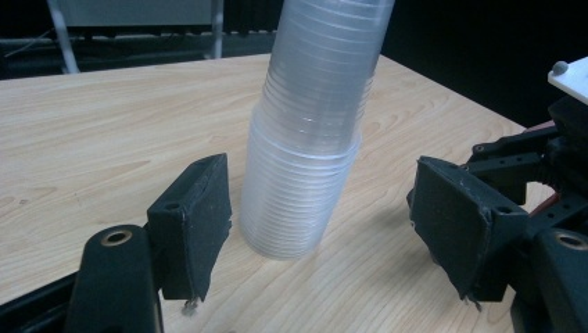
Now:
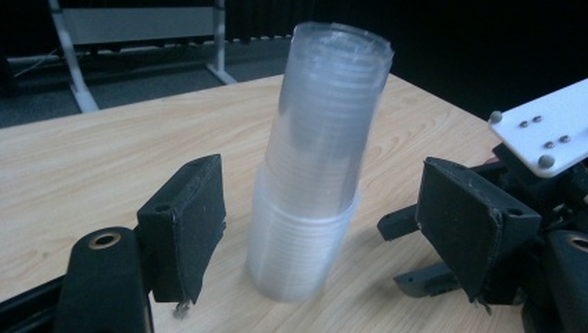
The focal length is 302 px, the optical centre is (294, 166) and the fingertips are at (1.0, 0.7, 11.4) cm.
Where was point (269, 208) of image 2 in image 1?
[265, 145]
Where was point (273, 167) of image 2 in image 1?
[270, 106]
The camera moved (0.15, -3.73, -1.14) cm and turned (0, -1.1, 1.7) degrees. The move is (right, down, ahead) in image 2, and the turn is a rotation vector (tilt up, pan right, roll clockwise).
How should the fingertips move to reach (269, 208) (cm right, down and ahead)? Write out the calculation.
Same point in image 1: (265, 145)
Lens distortion: small
Without the rotation = (265, 145) rotated by (0, 1.1, -1.7) degrees = (270, 146)
Shift in y = 146 - 208 = -62 px
Pixels from centre = 146 - 166 = -20 px
Depth = (focal length × move down - pixels from centre × move ahead) / shift = (302 × (-3.73) - (-20) × (-1.14)) / (-62) = (-1126.46 - 22.8) / (-62) = -1149.26 / (-62) = 18.5 cm
Right of the camera = (x - centre x) × depth / focal length = (269 - 294) × 18.5 / 302 = -1.5 cm
Down from the camera = (y - centre y) × depth / focal length = (208 - 166) × 18.5 / 302 = 2.6 cm
Offset = (right, down, depth) - fingertips = (-1.5, 2.6, 18.5) - (1.0, 0.7, 11.4) = (-2.5, 1.9, 7.1) cm
If I closed now, would that point be between the fingertips? no
